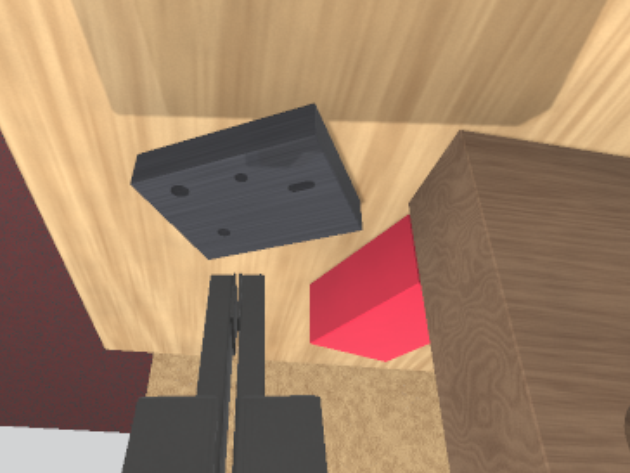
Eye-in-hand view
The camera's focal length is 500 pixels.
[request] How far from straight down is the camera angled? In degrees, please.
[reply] 58 degrees
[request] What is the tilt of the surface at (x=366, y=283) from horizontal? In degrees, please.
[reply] 90 degrees
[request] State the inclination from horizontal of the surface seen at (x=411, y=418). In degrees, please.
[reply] 90 degrees
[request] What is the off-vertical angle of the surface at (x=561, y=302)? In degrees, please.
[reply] 0 degrees
